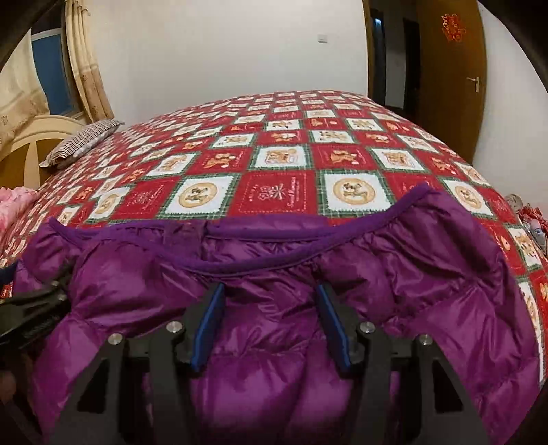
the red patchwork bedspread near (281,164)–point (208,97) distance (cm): 184.3
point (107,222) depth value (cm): 24.6
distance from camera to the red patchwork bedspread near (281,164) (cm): 28.6
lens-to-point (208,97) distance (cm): 159.1
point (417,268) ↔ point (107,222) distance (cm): 36.3
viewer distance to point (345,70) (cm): 140.5
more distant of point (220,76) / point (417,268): point (220,76)
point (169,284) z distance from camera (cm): 10.9
